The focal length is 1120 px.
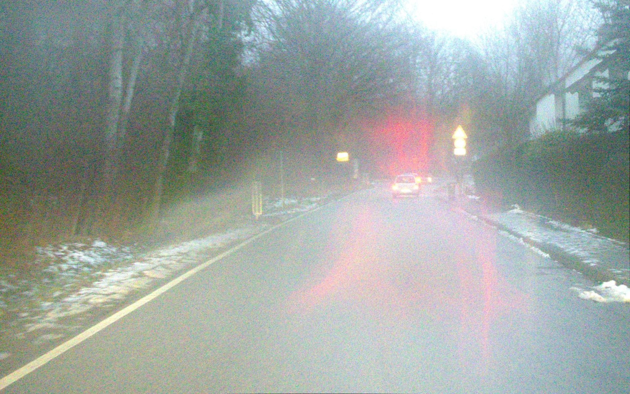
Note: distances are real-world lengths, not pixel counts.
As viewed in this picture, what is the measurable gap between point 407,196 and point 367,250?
45.7 metres

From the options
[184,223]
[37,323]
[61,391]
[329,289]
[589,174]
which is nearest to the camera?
[61,391]

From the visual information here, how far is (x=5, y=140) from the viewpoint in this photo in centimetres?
1983

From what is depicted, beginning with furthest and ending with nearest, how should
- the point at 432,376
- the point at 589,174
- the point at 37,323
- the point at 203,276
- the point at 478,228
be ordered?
the point at 478,228 > the point at 589,174 > the point at 203,276 > the point at 37,323 > the point at 432,376

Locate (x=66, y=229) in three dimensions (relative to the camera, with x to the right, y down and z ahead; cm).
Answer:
(-527, 78, 2406)

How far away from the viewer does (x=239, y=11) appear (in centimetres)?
3860

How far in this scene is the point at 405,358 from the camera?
944cm

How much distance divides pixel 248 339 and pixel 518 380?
2.89m

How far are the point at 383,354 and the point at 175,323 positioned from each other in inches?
111

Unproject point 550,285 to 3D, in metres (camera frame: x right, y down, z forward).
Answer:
(3.36, 1.29, 15.88)

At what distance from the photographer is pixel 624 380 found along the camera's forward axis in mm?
8441

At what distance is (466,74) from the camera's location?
65.1 metres

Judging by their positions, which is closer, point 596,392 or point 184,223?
point 596,392

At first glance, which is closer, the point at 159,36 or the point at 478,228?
the point at 159,36

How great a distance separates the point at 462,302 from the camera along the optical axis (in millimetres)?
13234

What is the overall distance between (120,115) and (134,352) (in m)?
19.3

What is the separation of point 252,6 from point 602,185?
17361 mm

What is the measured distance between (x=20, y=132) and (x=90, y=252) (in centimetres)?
481

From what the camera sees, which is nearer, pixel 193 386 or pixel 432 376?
pixel 193 386

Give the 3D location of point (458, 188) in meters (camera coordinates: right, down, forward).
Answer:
(8.49, -0.24, 65.42)

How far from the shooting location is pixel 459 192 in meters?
65.4

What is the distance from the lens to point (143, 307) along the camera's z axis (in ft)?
41.8

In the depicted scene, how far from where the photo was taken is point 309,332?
11.0 metres
